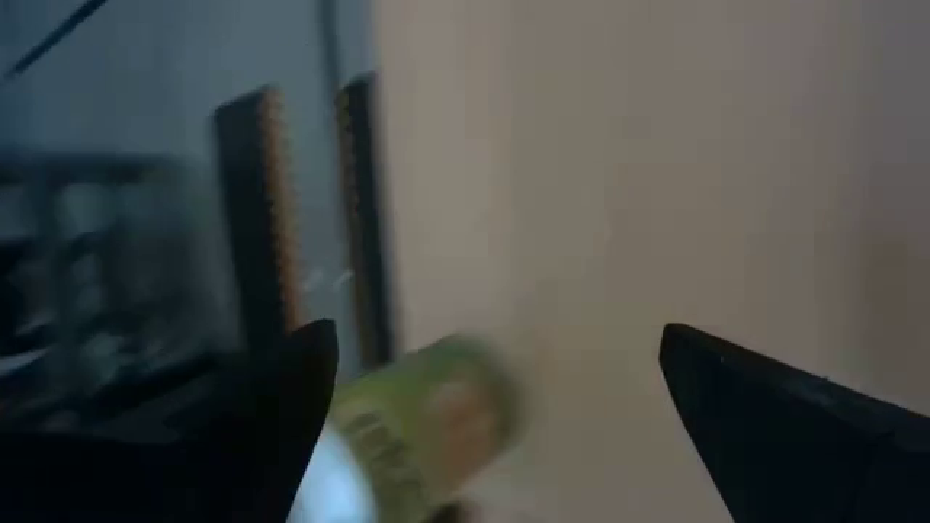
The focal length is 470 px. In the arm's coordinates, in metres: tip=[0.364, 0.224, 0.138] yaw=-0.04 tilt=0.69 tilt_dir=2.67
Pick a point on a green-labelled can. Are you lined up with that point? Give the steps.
Green-labelled can: at (435, 422)
Going straight down, the gripper lands at: (640, 299)
Offset right in the image ≈ -0.064 m
Offset up in the image ≈ -0.049 m
Image right, in the arm's axes = (cos(yaw), sin(yaw)) = (cos(-0.04), sin(-0.04)) = (0.999, -0.040)
Image up, in the arm's axes = (-sin(yaw), cos(yaw)) = (0.040, 0.999)
Move = offset right * image right + offset up * image up = -0.064 * (0.999, -0.040) + (-0.049) * (0.040, 0.999) = (-0.066, -0.046) m
Target = tip + move = (0.364, 0.224) + (-0.066, -0.046) = (0.298, 0.178) m
Distance to move = sqrt((-0.066)^2 + (-0.046)^2) = 0.080 m
Lined up (within 0.02 m)? 0.080 >= 0.02, so no
